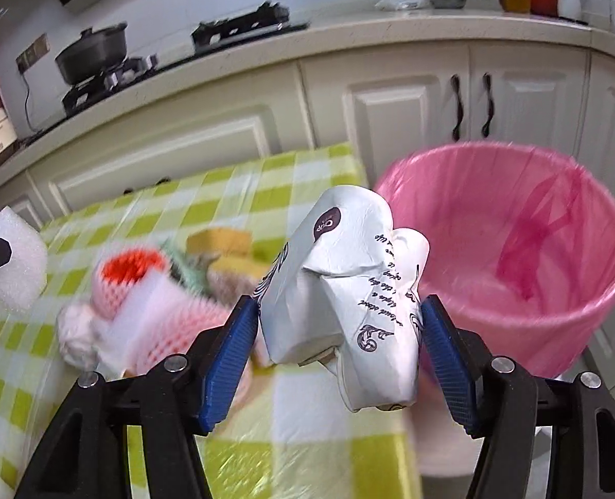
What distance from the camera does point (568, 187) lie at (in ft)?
0.785

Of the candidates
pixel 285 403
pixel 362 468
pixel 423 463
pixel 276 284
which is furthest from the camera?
pixel 423 463

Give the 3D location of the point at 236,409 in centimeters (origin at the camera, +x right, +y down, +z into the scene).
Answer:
(-5.9, 12.9, 22.9)

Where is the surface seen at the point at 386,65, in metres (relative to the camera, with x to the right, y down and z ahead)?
(0.123, -0.297, 0.440)

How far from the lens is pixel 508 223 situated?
1.102 feet

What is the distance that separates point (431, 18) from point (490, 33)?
0.107 meters

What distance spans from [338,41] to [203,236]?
33.9 centimetres

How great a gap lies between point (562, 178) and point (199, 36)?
2.390 ft

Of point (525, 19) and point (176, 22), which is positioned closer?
point (525, 19)

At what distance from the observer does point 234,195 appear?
1.534ft

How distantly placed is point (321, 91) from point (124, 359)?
46.9 cm

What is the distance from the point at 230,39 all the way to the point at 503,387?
2.420ft

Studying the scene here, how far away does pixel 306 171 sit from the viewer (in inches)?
18.49

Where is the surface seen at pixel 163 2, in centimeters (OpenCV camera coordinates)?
(-51.9, -81.3, 75.1)

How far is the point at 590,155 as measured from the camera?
1.520 feet

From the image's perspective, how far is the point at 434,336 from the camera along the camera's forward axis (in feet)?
0.310

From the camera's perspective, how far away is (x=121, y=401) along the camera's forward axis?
0.221ft

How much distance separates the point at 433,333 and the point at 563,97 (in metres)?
0.667

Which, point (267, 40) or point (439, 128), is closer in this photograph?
point (267, 40)

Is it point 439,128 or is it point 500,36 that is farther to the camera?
point 439,128

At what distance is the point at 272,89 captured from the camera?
47.5cm

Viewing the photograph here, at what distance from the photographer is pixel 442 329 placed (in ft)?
0.290

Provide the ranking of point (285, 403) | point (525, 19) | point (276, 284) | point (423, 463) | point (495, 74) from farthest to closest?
1. point (495, 74)
2. point (525, 19)
3. point (423, 463)
4. point (285, 403)
5. point (276, 284)
